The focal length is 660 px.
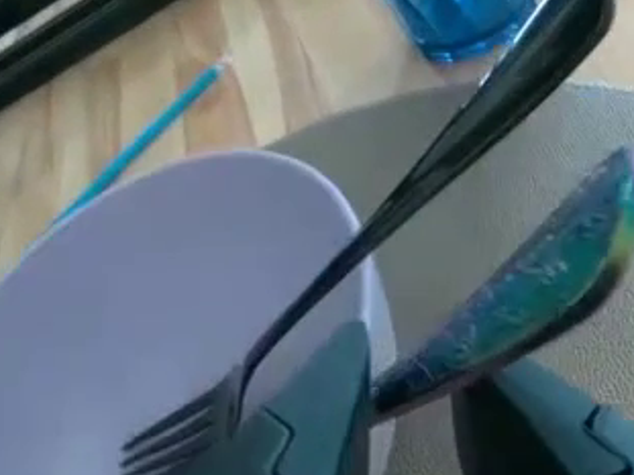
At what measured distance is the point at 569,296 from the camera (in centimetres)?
6.4

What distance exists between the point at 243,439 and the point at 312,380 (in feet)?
0.053

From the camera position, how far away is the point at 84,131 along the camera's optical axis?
1.524 feet

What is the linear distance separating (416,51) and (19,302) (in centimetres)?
21.8

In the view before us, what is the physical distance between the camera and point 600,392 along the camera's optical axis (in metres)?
0.187

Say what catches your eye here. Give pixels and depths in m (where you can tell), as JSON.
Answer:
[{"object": "dark fork", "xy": [384, 231]}, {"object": "iridescent blue-green utensil", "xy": [539, 290], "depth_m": 0.068}, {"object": "lavender bowl", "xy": [98, 331], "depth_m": 0.236}, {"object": "blue straw", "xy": [143, 141], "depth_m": 0.410}]

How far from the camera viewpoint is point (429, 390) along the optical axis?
0.088m

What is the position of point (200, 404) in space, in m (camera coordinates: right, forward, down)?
(-0.038, 0.221, 0.055)

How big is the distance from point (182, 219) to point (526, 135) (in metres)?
0.138

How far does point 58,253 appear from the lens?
0.750 feet

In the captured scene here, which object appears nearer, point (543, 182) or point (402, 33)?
point (543, 182)

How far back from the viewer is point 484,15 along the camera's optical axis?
29.4cm

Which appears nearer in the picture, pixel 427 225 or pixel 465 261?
pixel 465 261

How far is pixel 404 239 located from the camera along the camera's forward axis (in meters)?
0.260

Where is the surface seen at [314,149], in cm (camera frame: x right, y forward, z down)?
(0.0, 32.3, -4.2)

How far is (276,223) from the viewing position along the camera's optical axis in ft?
0.669

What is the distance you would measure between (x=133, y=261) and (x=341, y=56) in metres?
0.190

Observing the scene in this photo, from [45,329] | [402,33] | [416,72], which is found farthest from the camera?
[402,33]
